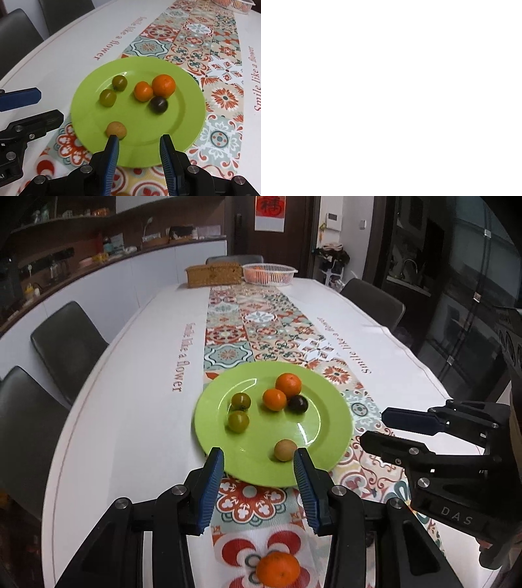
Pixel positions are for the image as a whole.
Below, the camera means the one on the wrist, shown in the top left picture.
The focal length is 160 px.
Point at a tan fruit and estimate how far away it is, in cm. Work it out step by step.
Position in the image: (115, 130)
Opposite edges: (106, 128), (127, 132)
Size in the image = √((127 - 106)² + (132 - 128)²) = 21 px
Physical size ≈ 2.9 cm
Depth = focal length × physical size / size in the image = 160 × 2.9 / 21 = 22.1 cm
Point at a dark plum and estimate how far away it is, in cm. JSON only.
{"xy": [159, 104], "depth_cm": 24.3}
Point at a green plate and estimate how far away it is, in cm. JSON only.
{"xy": [96, 120], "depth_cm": 24.5}
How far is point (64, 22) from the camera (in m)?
0.857
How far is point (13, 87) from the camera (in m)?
0.316
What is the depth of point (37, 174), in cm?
19.0
